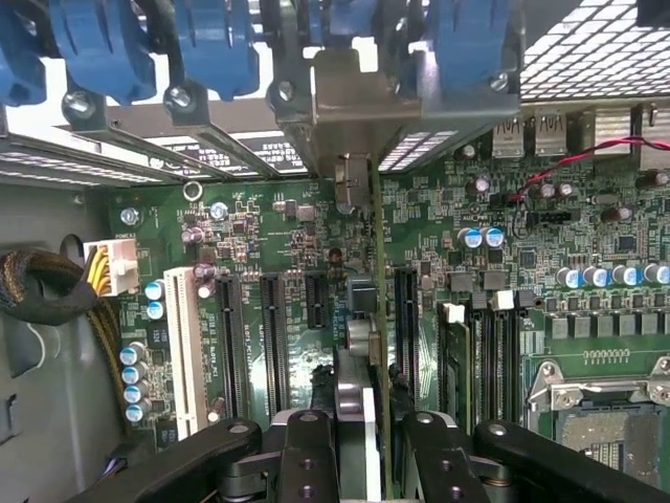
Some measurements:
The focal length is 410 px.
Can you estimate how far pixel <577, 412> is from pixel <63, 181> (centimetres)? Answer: Around 24.3 cm.
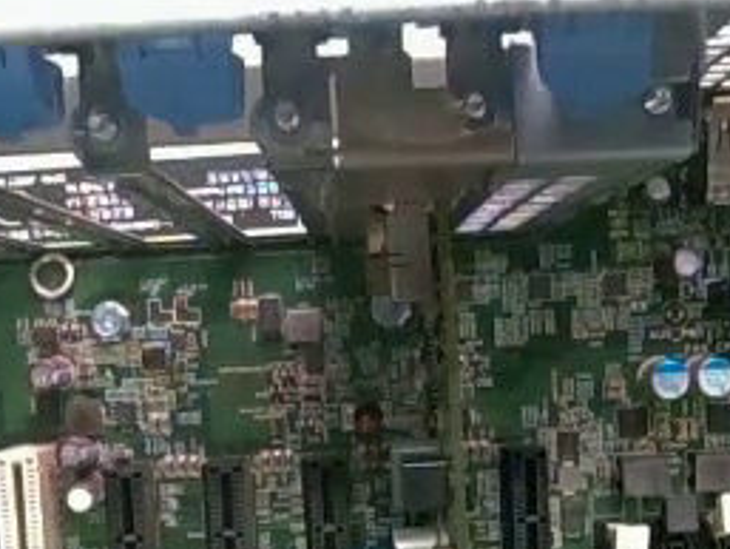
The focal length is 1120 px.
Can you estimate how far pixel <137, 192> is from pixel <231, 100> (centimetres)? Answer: Around 3.0 cm.
